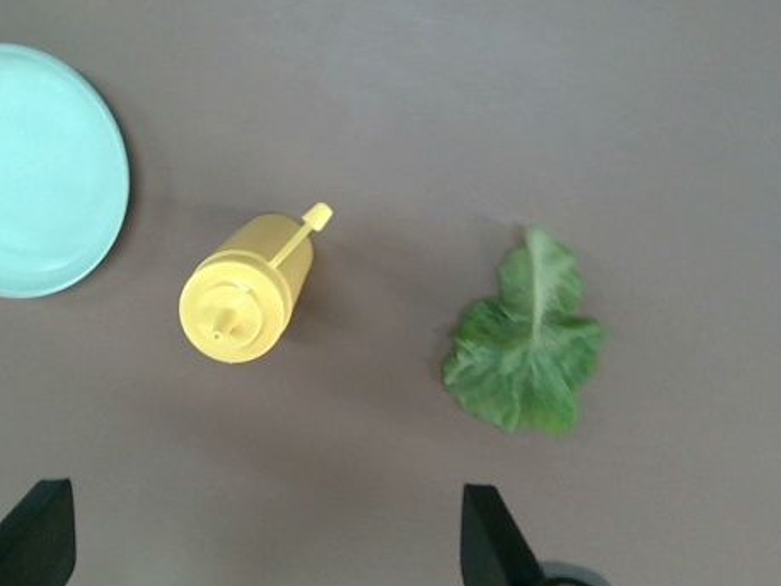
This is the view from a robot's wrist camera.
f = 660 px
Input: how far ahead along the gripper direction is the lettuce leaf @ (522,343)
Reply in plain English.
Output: Measured along the approach axis, the fingertips are short of the lettuce leaf @ (522,343) by 0.335 m.
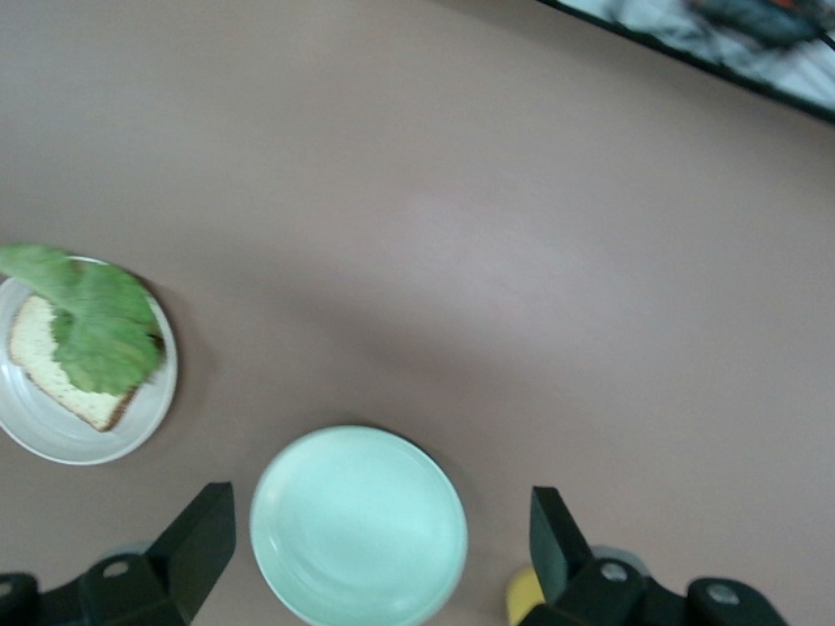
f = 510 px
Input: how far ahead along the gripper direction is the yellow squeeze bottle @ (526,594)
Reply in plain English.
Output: Measured along the approach axis, the fingertips are short of the yellow squeeze bottle @ (526,594) by 0.269 m.
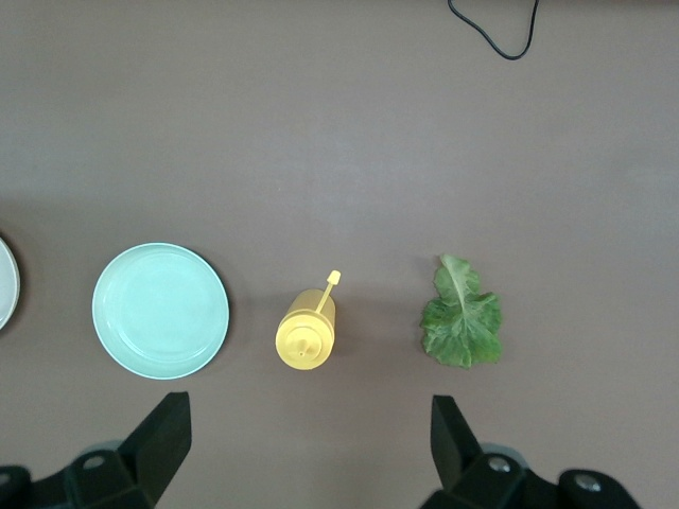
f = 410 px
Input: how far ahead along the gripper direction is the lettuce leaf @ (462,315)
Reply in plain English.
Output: Measured along the approach axis, the fingertips are short of the lettuce leaf @ (462,315) by 0.401 m.
